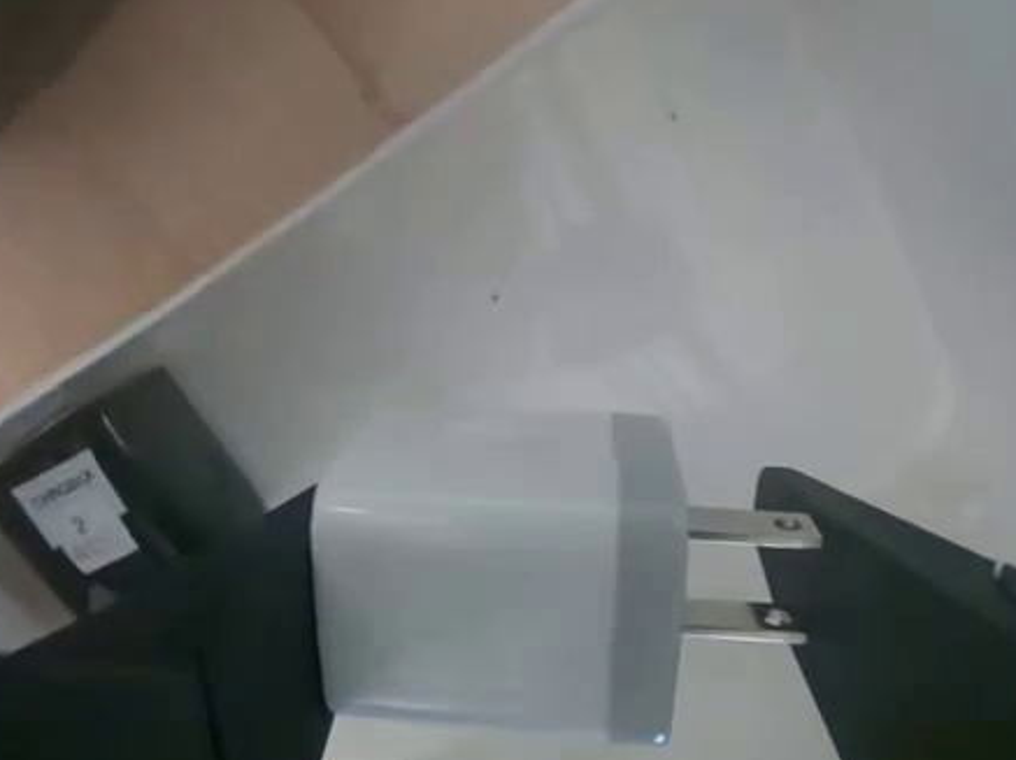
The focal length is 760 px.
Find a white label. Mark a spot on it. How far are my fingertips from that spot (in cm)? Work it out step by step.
Where the fingertips would meet: pixel (558, 525), depth ≈ 10.9 cm
White label: pixel (70, 500), depth ≈ 13.8 cm
Ahead = object depth − fingertip depth = 13.8 − 10.9 = 2.9 cm
Right of the fingertips ≈ -8.6 cm
Down from the fingertips ≈ 0.1 cm
Total distance = √(ahead² + right² + down²) = √(2.9² + (-8.6)² + 0.1²) = 9.1 cm
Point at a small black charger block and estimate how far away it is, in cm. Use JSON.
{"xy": [117, 498], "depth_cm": 13.9}
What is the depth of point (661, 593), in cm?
7.7
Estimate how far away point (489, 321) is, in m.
0.154
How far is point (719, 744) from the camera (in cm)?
19.4
